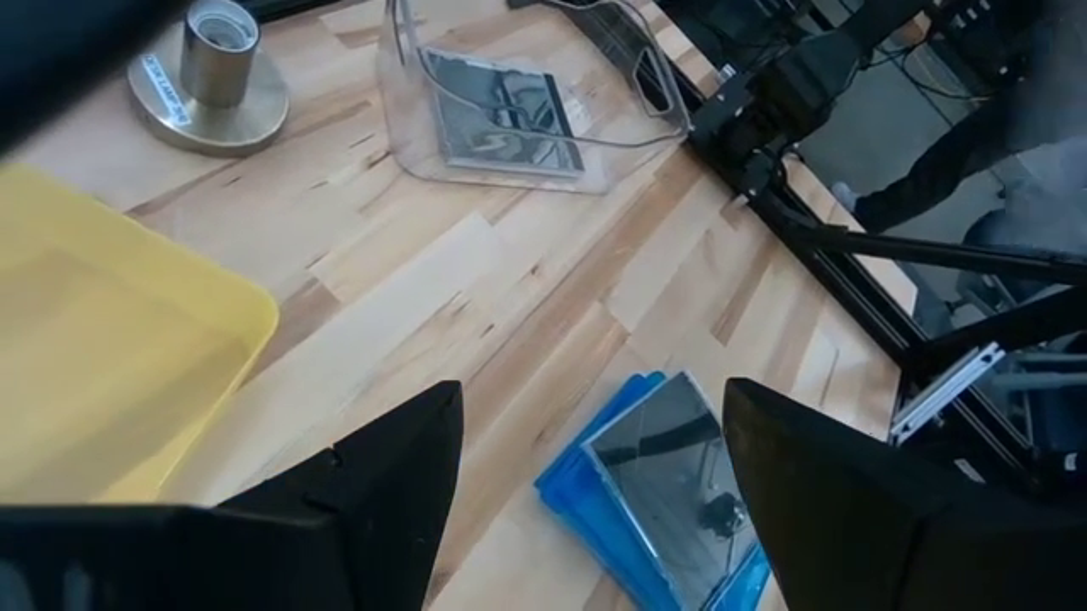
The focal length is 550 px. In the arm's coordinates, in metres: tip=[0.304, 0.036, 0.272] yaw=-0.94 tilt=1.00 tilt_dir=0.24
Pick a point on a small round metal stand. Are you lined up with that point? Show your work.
Small round metal stand: pixel (213, 77)
Spot straight below the gripper: (319, 558)
Offset right in the picture ≈ -0.133 m
Offset up in the picture ≈ 0.266 m
Picture right, in the arm's axes = (cos(yaw), sin(yaw)) = (cos(-0.94), sin(-0.94)) = (0.590, -0.808)
Picture up, in the arm's axes = (-sin(yaw), cos(yaw)) = (0.808, 0.590)
Move = offset right × picture right + offset up × picture up = -0.133 × (0.590, -0.808) + 0.266 × (0.808, 0.590) = (0.136, 0.264) m
Target = tip + move = (0.304, 0.036) + (0.136, 0.264) = (0.440, 0.300) m
Length of the move = √(0.136² + 0.264²) = 0.297 m
Lined up (within 0.02 m)? 0.297 ≥ 0.02, so no
